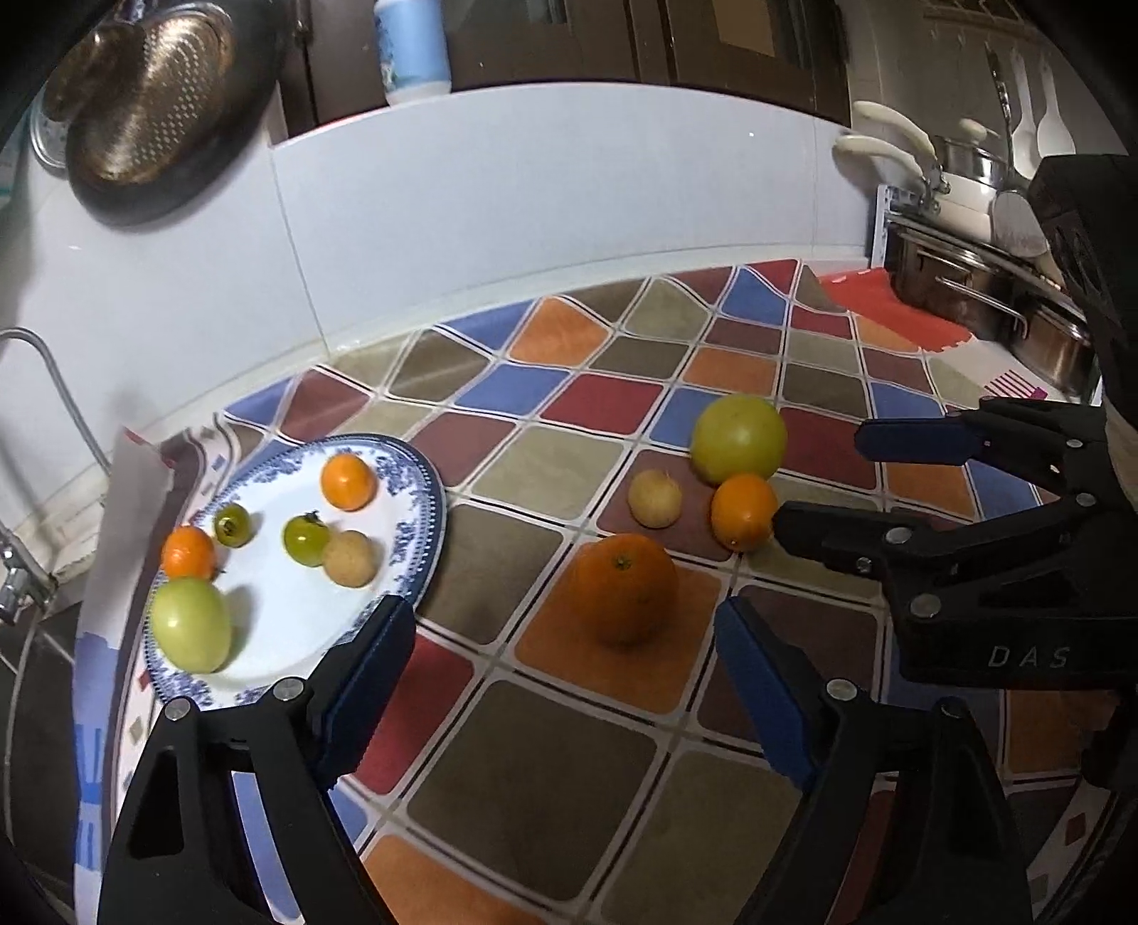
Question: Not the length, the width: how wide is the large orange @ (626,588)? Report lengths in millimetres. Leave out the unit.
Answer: 39

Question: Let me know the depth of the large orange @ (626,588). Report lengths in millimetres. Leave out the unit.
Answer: 148

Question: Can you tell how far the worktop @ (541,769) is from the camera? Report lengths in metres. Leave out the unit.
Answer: 0.128

